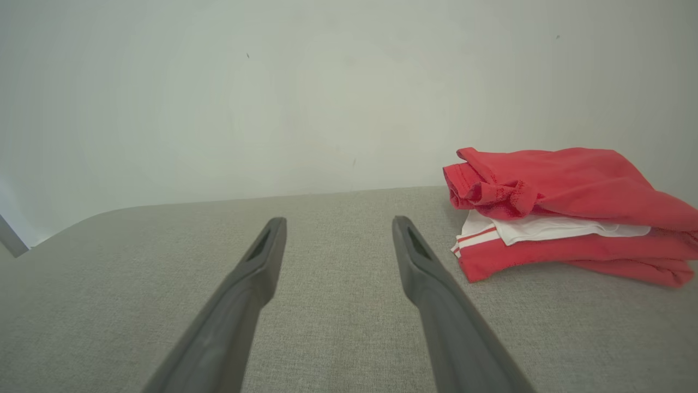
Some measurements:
Next: the surface at <644, 150> or the garment at <557, 210>, which is closer to the camera?
=> the garment at <557, 210>
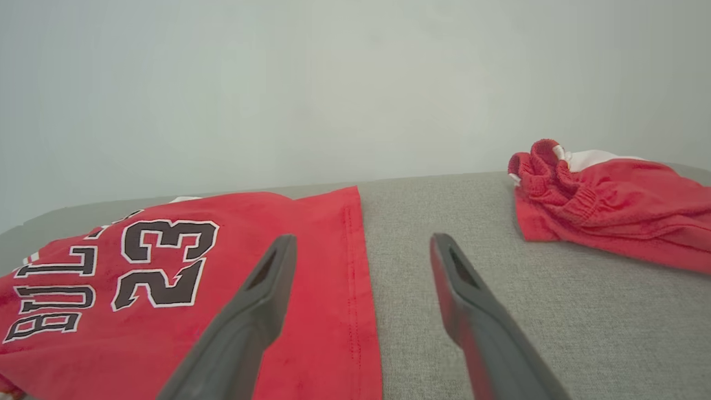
Next: the surface at <367, 128> or the red shorts at <629, 209>, which is closer to the camera?
=> the red shorts at <629, 209>
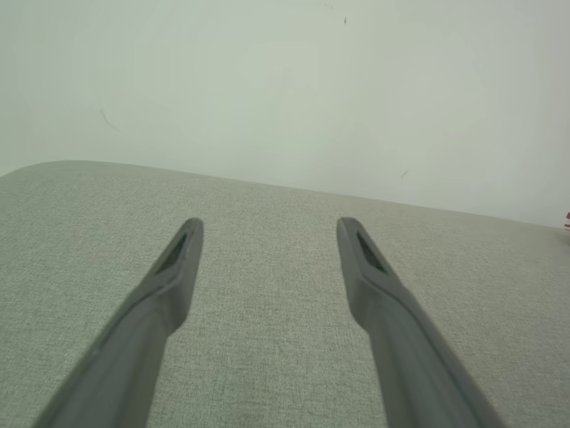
Next: the surface at <273, 216> or the surface at <487, 368>, which is closer to the camera?
=> the surface at <487, 368>
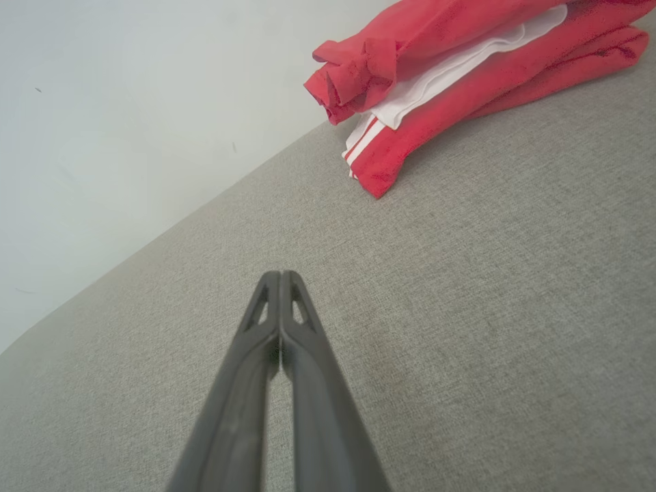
Next: the garment at <471, 61> or the surface at <1, 315>, which is closer to the camera?
=> the garment at <471, 61>
